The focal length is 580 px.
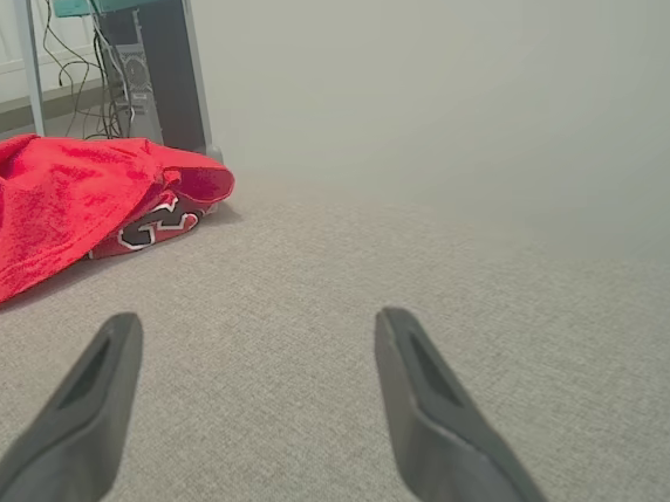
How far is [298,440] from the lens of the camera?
224mm

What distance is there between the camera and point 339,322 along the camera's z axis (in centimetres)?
29.3

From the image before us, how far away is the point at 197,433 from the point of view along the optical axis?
230 mm

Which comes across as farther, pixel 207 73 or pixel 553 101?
pixel 207 73

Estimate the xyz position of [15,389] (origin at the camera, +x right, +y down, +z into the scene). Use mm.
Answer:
(-153, 67, 262)

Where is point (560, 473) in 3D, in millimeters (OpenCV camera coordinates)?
(75, 75, 209)

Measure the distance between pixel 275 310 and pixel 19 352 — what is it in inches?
5.43

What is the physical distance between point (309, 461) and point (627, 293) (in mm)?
197

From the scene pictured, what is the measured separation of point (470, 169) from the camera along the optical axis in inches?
28.78

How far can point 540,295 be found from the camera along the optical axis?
31.6 cm

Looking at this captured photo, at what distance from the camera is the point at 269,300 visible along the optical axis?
1.034 ft

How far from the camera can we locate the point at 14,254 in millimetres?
332

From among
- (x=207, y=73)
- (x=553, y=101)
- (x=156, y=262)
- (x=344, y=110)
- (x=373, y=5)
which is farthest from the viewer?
(x=207, y=73)

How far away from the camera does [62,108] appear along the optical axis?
184.3 centimetres

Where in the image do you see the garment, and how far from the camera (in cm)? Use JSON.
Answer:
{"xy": [39, 208], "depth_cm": 34.5}

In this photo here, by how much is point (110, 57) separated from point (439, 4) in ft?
3.616

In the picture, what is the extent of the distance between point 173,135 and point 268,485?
1.665 m

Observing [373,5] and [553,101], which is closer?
[553,101]
